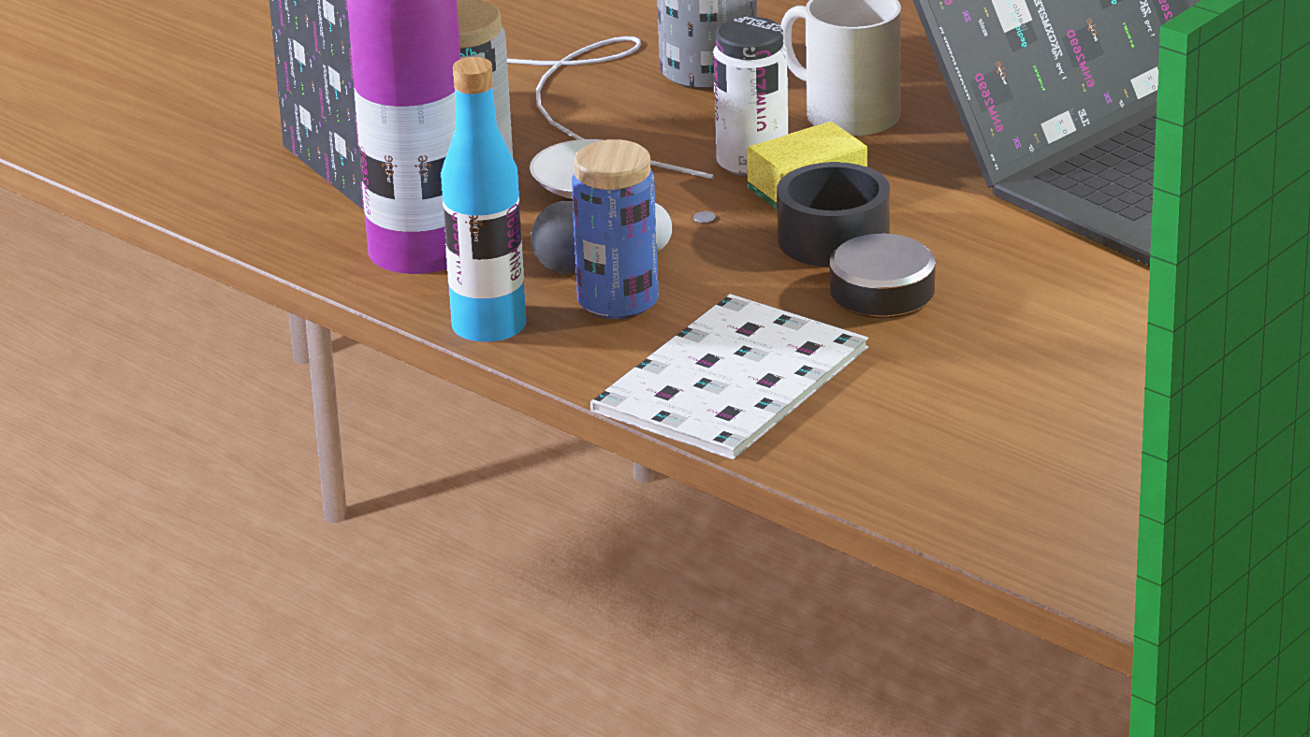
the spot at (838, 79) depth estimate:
3.17 metres
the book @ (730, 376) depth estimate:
2.84 metres
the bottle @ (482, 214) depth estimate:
2.85 metres
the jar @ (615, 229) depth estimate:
2.89 metres
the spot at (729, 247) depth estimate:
3.03 metres
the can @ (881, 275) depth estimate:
2.91 metres
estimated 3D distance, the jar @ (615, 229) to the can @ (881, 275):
0.22 metres
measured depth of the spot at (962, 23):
3.09 metres
